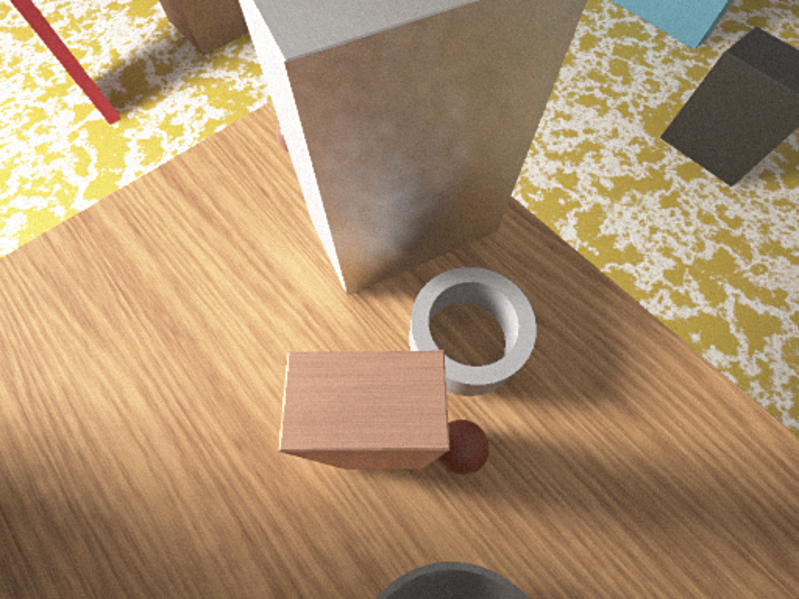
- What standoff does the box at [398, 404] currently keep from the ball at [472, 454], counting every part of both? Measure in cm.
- 1.1 cm.
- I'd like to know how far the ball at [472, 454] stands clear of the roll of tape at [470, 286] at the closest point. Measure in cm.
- 2.4 cm.
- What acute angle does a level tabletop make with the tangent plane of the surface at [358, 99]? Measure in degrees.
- 90 degrees.
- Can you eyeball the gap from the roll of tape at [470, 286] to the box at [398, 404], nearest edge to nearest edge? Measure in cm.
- 3.3 cm.
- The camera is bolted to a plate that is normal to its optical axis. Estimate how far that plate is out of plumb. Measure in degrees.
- 67 degrees.
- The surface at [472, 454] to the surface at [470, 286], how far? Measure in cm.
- 14.3 cm.
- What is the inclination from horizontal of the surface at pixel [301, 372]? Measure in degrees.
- 0 degrees.
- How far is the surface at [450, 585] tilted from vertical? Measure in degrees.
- 40 degrees.
